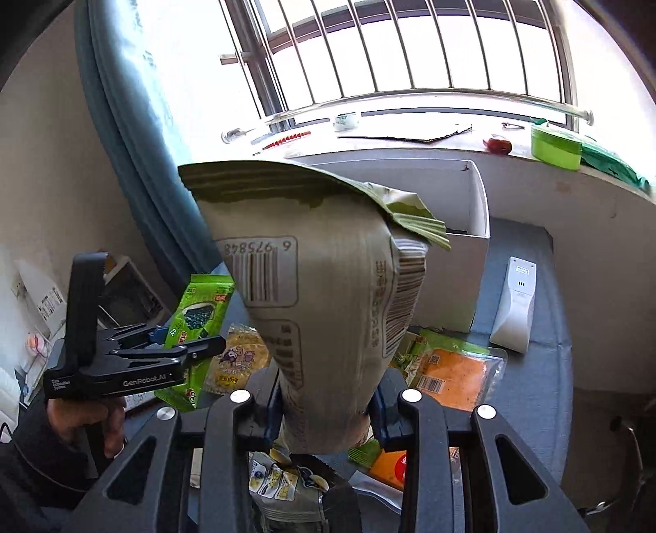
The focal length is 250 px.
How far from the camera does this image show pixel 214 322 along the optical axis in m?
0.22

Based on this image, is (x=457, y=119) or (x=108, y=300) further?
(x=108, y=300)

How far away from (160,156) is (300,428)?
71.7 centimetres

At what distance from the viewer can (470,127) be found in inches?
16.75

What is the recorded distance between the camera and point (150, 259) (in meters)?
0.91

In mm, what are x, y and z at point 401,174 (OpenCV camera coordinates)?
(117, -165, 342)

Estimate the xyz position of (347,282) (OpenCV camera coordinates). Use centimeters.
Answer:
(0.5, 0.0, 5.5)

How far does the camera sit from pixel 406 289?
0.06 m

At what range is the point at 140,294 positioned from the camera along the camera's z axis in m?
0.86

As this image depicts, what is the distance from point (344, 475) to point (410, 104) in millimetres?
1031

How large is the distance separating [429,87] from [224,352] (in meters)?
0.88

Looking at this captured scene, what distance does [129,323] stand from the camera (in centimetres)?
82.0

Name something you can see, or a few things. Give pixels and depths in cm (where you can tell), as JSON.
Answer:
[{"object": "barred window", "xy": [390, 53]}, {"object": "long teal curtain", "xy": [123, 135]}, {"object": "beige snack bag", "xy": [328, 295], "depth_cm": 5.5}, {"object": "cluttered white windowsill", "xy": [451, 144], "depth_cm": 35.5}, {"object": "white box", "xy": [472, 263], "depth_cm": 17.6}]

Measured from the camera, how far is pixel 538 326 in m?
0.20

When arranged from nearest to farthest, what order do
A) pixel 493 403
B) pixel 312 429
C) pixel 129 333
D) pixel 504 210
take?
1. pixel 312 429
2. pixel 493 403
3. pixel 129 333
4. pixel 504 210

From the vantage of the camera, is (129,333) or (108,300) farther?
(108,300)

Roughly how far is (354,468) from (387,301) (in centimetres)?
18.8

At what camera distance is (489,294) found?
260 mm
